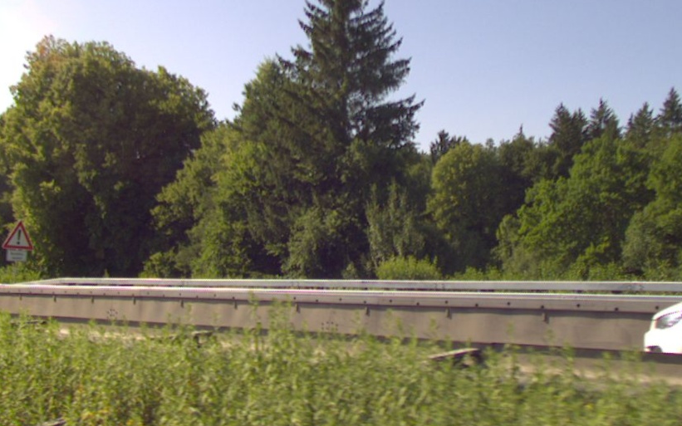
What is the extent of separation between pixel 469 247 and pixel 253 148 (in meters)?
14.6

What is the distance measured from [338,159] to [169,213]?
75.3 feet

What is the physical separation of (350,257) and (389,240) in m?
4.35

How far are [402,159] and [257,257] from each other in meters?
12.2

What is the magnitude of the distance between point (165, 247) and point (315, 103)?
25356 millimetres

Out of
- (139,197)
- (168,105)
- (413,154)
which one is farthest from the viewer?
(168,105)

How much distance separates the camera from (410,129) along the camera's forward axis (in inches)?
1677

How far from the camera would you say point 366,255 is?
37374mm

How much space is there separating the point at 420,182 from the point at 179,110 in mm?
35139

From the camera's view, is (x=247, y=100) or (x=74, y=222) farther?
(x=74, y=222)

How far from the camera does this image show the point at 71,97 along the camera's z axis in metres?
63.7

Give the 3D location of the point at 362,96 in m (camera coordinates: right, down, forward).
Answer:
(1.02, -5.61, 41.81)

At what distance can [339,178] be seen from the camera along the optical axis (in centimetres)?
4206

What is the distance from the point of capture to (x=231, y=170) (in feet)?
148

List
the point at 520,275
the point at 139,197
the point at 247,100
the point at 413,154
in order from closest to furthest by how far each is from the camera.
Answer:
1. the point at 520,275
2. the point at 413,154
3. the point at 247,100
4. the point at 139,197

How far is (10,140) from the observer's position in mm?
67116

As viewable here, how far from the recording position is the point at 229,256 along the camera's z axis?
43.5 meters

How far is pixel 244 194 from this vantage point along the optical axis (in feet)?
142

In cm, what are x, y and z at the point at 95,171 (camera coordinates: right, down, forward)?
(-1834, -300, 6099)

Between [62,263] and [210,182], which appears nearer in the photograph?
[210,182]

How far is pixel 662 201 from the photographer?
7622 centimetres

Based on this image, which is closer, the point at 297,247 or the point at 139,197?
the point at 297,247

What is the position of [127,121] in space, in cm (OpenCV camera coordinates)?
(-1660, -688, 6366)
